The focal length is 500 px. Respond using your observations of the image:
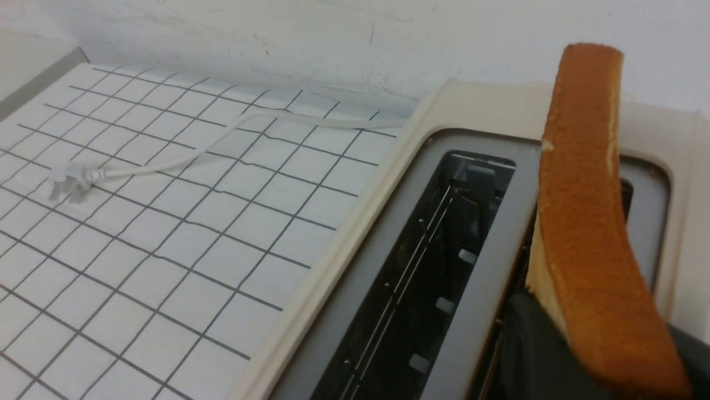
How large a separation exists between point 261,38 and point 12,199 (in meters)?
0.315

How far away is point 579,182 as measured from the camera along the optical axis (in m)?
0.096

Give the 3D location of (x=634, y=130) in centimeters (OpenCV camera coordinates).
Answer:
(9.4, -2.7, 17.7)

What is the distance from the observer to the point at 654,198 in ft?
0.530

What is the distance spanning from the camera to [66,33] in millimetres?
721

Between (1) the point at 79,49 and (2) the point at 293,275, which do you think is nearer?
(2) the point at 293,275

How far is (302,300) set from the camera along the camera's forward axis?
162 mm

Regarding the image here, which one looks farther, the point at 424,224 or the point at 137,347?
the point at 137,347

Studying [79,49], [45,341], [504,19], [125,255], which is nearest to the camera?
[504,19]

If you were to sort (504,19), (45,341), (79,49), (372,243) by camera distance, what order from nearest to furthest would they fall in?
(372,243) < (504,19) < (45,341) < (79,49)

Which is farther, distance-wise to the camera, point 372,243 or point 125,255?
point 125,255

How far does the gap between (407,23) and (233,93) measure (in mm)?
259

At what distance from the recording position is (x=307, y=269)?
0.386 metres

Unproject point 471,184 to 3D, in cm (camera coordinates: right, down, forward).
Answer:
(4.0, -0.9, 19.0)

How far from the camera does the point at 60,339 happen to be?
1.302 feet

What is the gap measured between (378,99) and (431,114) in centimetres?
28.9

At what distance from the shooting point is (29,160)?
580 millimetres

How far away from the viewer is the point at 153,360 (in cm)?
36.6

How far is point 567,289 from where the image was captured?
0.277 ft

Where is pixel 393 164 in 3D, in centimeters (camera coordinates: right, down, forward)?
(1.1, -1.7, 19.4)

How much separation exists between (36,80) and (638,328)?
2.775 feet

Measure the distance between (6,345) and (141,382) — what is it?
139 millimetres
